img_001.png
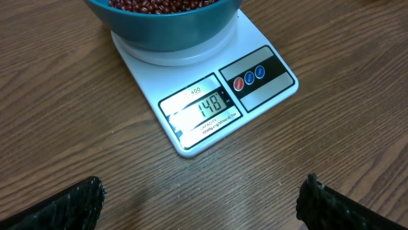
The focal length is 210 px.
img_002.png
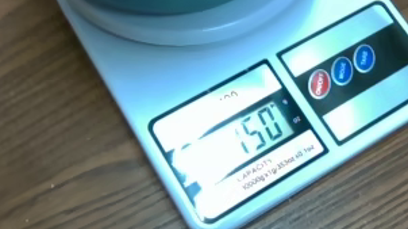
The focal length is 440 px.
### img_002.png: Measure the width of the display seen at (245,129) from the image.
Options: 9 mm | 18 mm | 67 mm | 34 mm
67 mm

